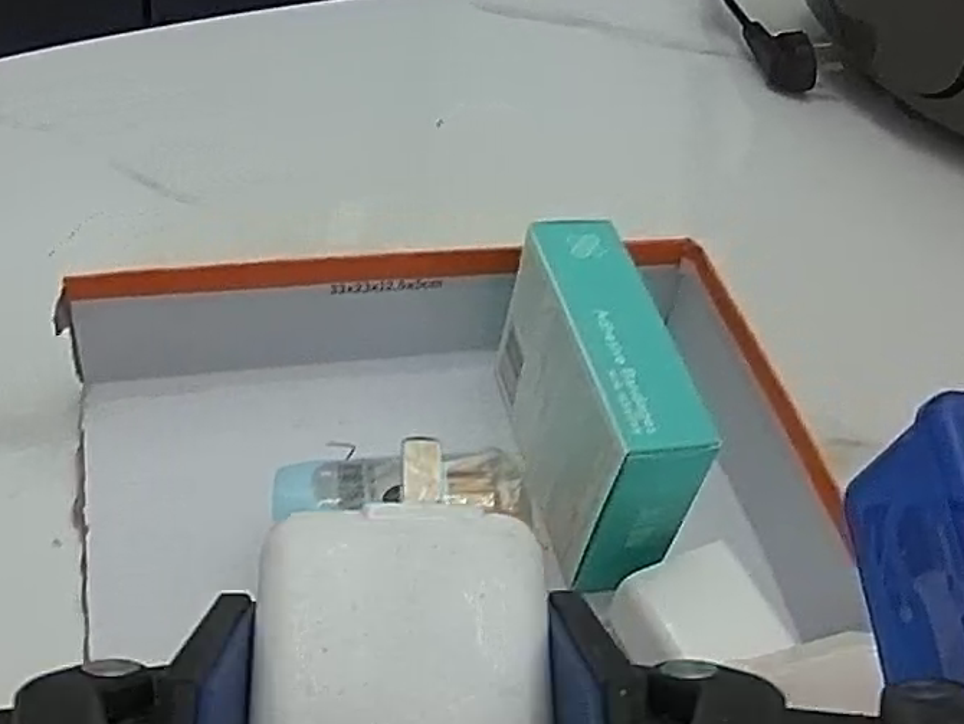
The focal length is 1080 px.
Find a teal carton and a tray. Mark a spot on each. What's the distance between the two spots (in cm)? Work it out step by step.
Teal carton: at (607, 400), depth ≈ 29.6 cm
Tray: at (176, 458), depth ≈ 35.7 cm
Offset in the image plane ≈ 13.5 cm
Depth offset = 35.7 − 29.6 = 6.1 cm
Total distance = √(offset in the image plane² + depth offset²) = √(13.5² + 6.1²) = 14.8 cm
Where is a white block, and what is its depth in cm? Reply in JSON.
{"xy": [701, 611], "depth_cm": 30.2}
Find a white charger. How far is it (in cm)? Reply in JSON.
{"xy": [397, 661], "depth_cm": 13.3}
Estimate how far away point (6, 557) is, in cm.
32.7
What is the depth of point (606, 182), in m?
0.499
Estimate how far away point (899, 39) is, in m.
0.539
